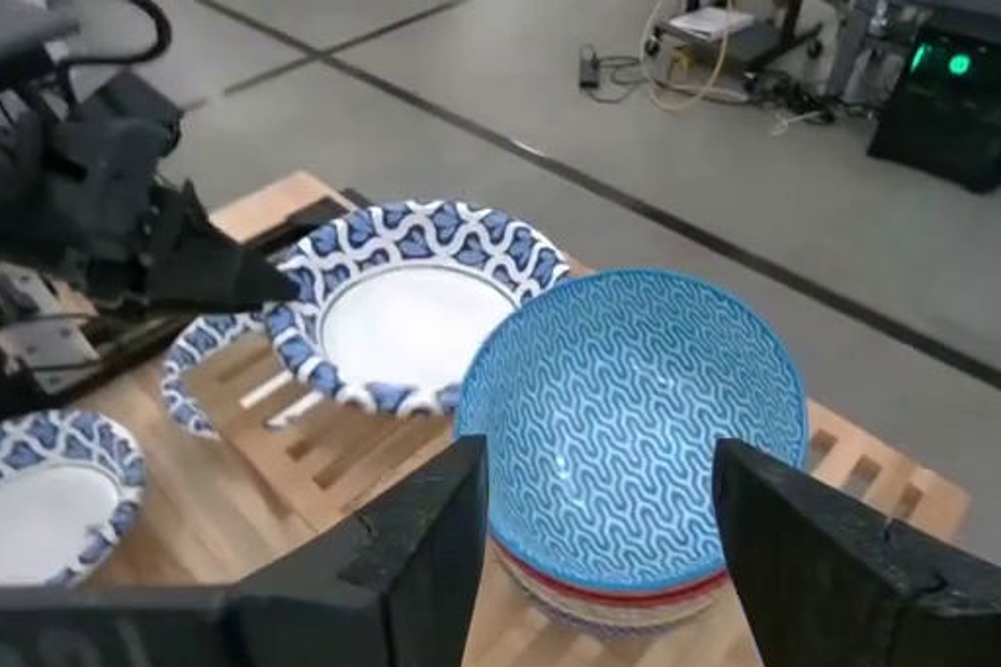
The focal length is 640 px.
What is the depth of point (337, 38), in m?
3.293
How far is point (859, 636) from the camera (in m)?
0.064
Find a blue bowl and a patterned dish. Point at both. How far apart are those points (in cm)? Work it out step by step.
Blue bowl: at (636, 368), depth ≈ 24.8 cm
Patterned dish: at (413, 272), depth ≈ 43.6 cm
Offset in the image plane ≈ 14.0 cm
Depth offset = 43.6 - 24.8 = 18.8 cm
Distance = √(offset in the image plane² + depth offset²) = √(14.0² + 18.8²) = 23.4 cm
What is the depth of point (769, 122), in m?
2.726
